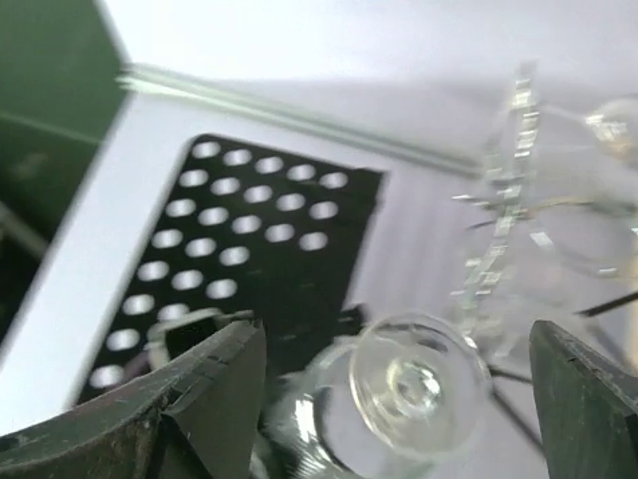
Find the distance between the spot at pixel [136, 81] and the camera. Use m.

1.080 m

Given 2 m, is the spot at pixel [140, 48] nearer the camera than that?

yes

